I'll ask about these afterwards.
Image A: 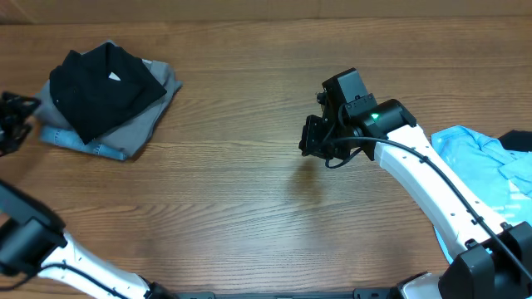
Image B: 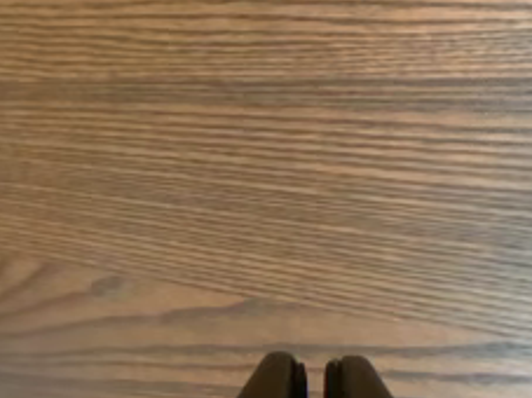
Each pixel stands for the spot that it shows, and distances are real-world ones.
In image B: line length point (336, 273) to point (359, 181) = 4.0 cm
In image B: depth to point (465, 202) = 24.7 cm
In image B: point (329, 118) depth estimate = 26.4 cm
